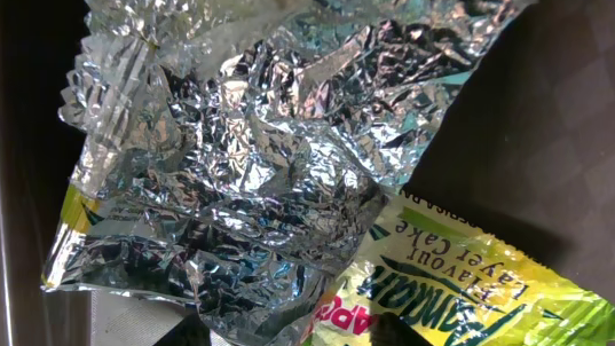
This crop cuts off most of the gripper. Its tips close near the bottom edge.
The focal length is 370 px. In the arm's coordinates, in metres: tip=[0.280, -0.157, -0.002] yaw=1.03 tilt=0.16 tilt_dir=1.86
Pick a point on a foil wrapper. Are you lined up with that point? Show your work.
Foil wrapper: at (258, 102)
Spot straight below the gripper: (284, 332)
Gap right in the picture ≈ -0.005 m
Gap up in the picture ≈ 0.057 m
Picture right, in the arm's axes = (cos(yaw), sin(yaw)) = (cos(1.03), sin(1.03)) = (0.515, 0.857)
Picture up, in the arm's axes = (-sin(yaw), cos(yaw)) = (-0.857, 0.515)
Move = gap right · picture right + gap up · picture up = -0.005 · (0.515, 0.857) + 0.057 · (-0.857, 0.515) = (-0.051, 0.025) m
Target = tip + move = (0.280, -0.157) + (-0.051, 0.025) = (0.229, -0.132) m
Length of the move = √((-0.051)² + 0.025²) = 0.057 m
Lined up (within 0.02 m)? 0.057 ≥ 0.02, so no
